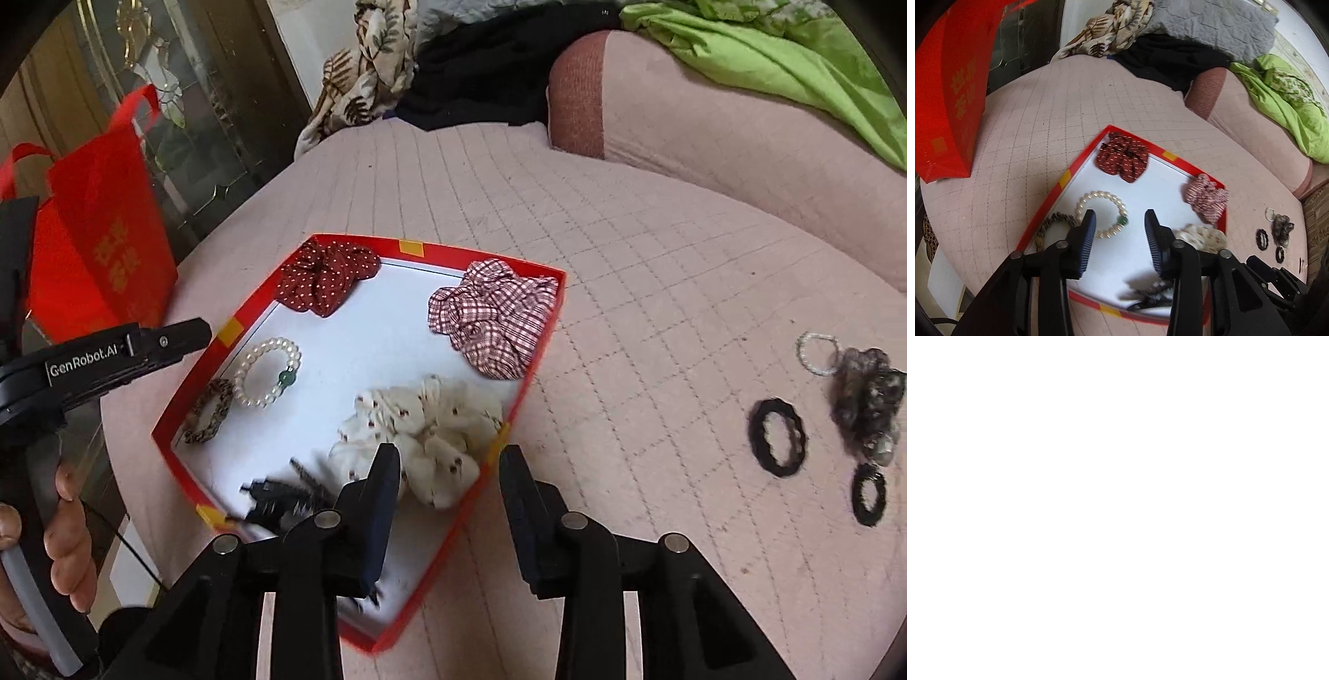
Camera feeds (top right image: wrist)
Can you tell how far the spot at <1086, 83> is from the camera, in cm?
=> Its depth is about 41.9cm.
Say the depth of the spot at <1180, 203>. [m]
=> Roughly 0.251m from the viewpoint.
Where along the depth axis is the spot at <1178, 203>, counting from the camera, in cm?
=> Around 25.1cm.
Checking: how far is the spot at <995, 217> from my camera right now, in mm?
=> Roughly 169mm.
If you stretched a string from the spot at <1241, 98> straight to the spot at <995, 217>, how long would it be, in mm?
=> 741mm
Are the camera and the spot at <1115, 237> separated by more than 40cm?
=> No
